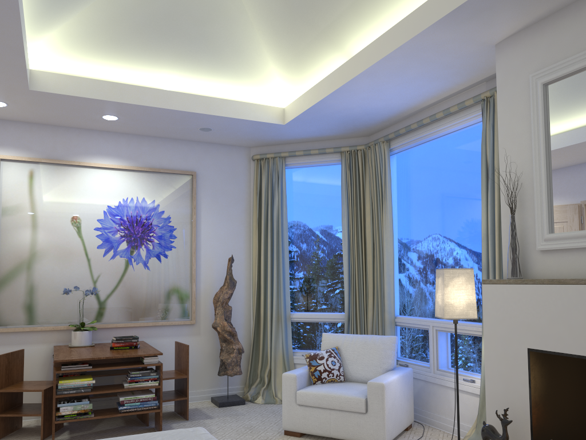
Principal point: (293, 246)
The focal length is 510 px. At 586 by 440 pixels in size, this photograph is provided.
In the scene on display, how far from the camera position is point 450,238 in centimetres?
392

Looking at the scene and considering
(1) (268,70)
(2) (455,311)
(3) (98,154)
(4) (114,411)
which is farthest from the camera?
(3) (98,154)

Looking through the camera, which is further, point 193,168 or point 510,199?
point 193,168

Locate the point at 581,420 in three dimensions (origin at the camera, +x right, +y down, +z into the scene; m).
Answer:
(1.56, 0.93, 2.73)

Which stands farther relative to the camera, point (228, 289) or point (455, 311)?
point (228, 289)

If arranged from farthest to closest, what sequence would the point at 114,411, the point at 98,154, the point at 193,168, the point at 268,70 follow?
the point at 193,168
the point at 98,154
the point at 268,70
the point at 114,411

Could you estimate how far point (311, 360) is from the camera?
3896 mm

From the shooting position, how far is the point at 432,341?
13.0ft

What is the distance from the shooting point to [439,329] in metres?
3.91

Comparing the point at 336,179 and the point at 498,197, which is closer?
the point at 498,197

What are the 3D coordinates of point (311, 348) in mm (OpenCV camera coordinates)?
(180, 972, 4893)

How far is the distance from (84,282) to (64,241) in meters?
0.39

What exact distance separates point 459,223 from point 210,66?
91.1 inches

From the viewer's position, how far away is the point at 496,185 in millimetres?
3294

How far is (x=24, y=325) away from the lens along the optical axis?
4216 millimetres

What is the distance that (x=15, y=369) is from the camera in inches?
153

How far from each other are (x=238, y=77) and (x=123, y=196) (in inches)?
59.3

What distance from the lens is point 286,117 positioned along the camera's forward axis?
4.42m

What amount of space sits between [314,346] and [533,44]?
3166 millimetres

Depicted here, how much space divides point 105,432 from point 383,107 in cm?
330

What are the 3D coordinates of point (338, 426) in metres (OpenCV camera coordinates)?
(0.32, 1.24, 3.51)

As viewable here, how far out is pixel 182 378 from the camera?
4.26m

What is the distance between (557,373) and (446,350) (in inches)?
47.4
